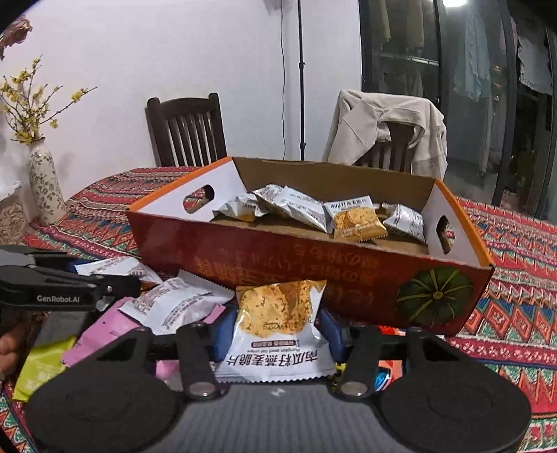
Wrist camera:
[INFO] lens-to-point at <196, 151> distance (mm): 941
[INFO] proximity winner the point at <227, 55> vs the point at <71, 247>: point at <71, 247>
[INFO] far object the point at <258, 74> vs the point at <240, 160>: point at <258, 74>
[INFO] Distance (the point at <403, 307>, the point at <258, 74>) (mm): 1467
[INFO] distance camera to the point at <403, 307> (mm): 168
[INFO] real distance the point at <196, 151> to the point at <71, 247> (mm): 748
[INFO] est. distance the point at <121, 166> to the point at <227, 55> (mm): 758
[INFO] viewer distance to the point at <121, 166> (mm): 674
